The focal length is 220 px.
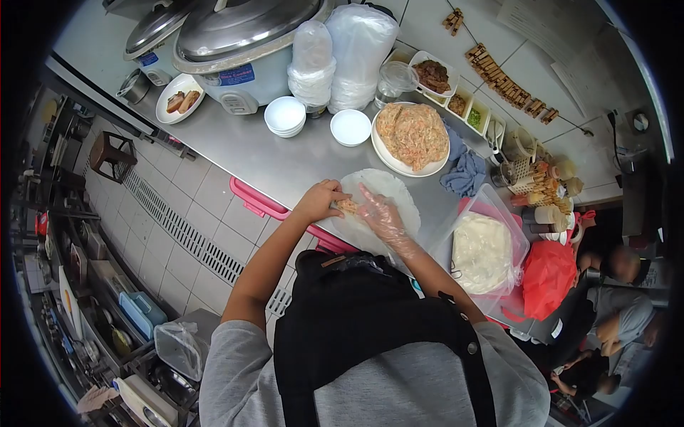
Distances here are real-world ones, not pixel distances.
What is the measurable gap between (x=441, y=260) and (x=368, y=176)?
304 millimetres

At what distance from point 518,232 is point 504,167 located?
0.231 meters

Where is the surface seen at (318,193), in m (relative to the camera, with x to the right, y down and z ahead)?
(-0.063, -0.046, 0.493)

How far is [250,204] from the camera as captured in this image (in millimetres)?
798

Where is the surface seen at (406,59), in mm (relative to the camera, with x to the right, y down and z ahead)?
(192, -498, 558)

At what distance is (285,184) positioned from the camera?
576mm

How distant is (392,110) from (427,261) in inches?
15.34

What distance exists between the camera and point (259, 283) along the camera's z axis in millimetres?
336

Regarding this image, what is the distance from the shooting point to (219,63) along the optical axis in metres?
0.310

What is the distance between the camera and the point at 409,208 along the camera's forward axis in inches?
22.66

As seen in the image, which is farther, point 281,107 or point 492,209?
point 492,209

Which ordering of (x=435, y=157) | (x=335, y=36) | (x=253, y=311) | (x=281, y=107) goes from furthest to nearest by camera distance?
1. (x=435, y=157)
2. (x=281, y=107)
3. (x=335, y=36)
4. (x=253, y=311)

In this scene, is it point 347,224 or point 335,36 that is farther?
point 347,224

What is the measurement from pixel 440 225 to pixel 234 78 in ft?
2.182

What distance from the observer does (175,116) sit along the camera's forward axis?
52.0 cm

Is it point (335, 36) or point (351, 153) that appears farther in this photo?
point (351, 153)

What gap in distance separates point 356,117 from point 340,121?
0.147 ft

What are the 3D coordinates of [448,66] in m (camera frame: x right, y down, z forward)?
(0.311, -0.451, 0.501)

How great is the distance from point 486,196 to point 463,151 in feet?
0.528

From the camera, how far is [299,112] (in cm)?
51.1

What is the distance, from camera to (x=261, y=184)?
565 millimetres

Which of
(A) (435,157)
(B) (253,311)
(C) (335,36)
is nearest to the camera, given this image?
(B) (253,311)

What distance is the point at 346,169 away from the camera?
60.9cm
